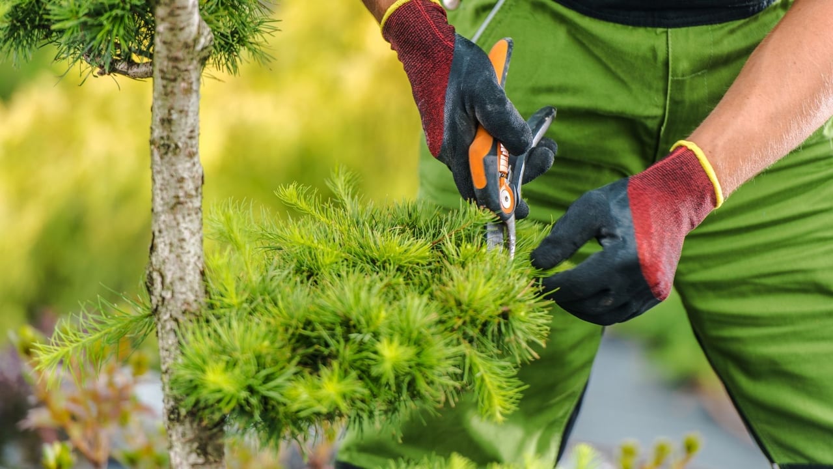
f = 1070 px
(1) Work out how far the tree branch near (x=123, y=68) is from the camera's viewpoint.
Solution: 89.0 cm
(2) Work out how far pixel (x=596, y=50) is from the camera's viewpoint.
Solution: 116.4 cm
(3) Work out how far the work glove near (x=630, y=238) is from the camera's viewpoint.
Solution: 95.7 cm
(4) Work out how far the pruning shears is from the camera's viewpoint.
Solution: 99.0 cm
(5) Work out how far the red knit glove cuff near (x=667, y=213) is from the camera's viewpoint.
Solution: 98.3 cm
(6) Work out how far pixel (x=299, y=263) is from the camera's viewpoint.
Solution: 91.5 cm
